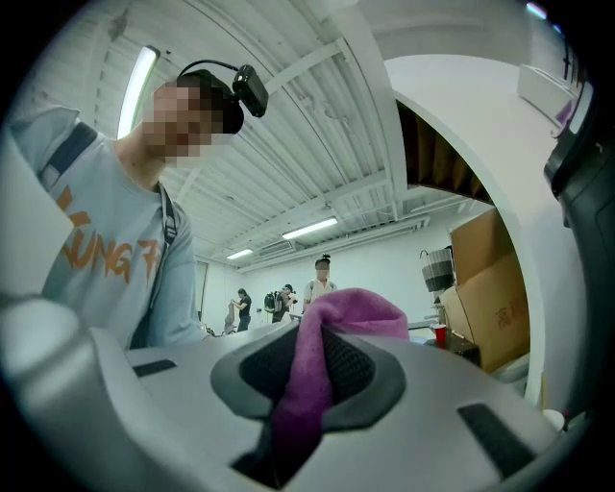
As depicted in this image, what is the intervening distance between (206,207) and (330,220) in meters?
2.46

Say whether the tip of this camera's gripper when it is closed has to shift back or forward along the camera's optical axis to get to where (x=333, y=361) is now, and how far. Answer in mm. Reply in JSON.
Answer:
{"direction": "back", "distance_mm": 24}

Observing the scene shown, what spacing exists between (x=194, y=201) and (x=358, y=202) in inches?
124.28

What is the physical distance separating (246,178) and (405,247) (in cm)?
339.4

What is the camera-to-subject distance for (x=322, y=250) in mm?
3789

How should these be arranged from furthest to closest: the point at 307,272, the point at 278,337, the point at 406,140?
the point at 307,272, the point at 406,140, the point at 278,337

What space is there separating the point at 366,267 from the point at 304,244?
6.012ft

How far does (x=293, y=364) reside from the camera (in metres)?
0.09

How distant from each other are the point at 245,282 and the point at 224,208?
318.8 centimetres

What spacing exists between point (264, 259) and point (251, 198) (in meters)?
2.27

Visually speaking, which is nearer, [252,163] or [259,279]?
[252,163]

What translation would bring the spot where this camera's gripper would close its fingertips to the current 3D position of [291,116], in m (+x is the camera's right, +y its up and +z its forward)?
(-0.191, 1.506, 1.139)

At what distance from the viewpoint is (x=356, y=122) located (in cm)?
129.8

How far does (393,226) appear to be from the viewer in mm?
2845

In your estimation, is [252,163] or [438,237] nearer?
[252,163]

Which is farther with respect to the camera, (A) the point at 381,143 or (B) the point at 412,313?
(B) the point at 412,313

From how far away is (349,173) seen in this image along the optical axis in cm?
202.0

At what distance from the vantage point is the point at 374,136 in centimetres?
144.0

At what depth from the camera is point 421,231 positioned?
2.75 m

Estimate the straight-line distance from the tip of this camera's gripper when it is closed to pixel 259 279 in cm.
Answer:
492.5

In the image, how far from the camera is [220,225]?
3.12 meters

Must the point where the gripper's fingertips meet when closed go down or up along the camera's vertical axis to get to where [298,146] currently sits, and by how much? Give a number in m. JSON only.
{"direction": "up", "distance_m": 1.367}

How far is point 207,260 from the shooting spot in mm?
4260

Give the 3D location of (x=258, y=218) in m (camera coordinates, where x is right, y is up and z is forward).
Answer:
(-1.124, 0.685, 3.012)

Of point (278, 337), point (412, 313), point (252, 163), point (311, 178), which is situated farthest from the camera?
point (412, 313)

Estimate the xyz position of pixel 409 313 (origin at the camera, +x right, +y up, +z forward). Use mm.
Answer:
(2009, -1278, 2447)

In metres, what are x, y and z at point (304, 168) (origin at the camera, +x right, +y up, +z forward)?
(-0.082, 1.179, 1.935)
